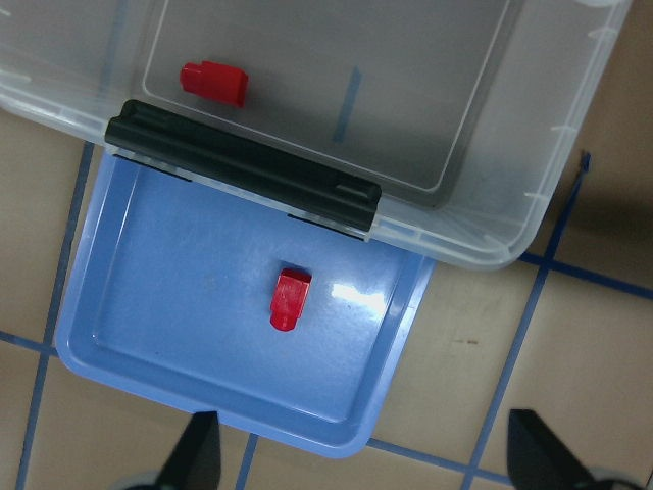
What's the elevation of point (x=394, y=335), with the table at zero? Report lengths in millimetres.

25

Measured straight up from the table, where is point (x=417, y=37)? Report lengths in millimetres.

0

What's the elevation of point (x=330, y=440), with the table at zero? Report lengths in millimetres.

22

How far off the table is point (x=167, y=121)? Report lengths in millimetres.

164

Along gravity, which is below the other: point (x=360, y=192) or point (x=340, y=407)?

point (x=340, y=407)

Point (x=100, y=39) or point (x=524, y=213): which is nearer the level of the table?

point (x=100, y=39)

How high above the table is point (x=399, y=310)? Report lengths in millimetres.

17

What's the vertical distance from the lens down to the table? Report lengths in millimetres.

476

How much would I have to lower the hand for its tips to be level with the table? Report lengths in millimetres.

325

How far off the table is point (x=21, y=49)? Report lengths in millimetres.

134

